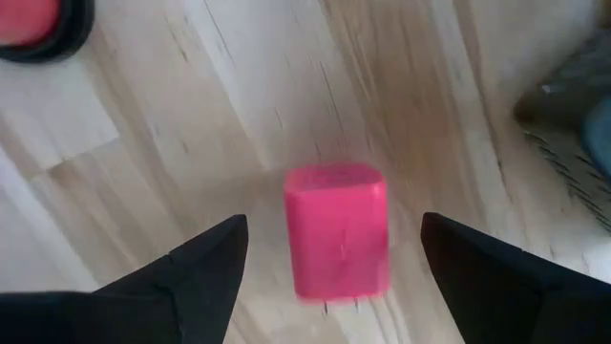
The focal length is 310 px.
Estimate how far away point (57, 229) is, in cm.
12.9
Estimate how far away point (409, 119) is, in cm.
12.3
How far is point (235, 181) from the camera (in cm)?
12.6
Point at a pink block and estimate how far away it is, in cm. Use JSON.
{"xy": [336, 229], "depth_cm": 9.7}
